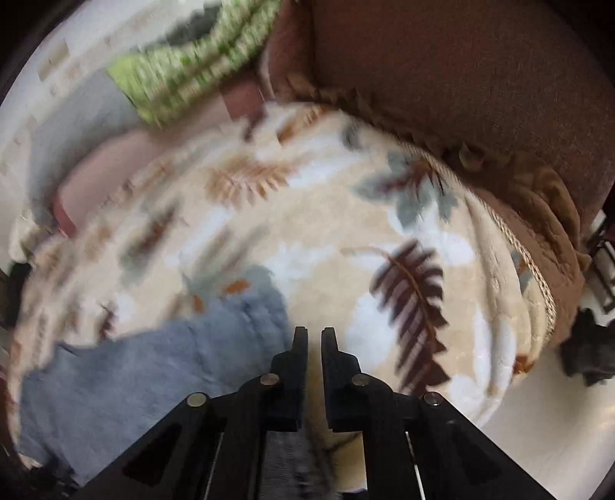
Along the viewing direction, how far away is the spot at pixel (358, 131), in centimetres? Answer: 33 centimetres
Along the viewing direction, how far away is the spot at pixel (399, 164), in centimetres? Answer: 27 centimetres
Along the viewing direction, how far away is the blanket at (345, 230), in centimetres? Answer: 22 centimetres
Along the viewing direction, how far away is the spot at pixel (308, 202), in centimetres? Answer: 26 centimetres
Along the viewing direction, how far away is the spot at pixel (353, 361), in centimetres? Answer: 9 centimetres
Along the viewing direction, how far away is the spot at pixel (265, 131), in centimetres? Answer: 41 centimetres
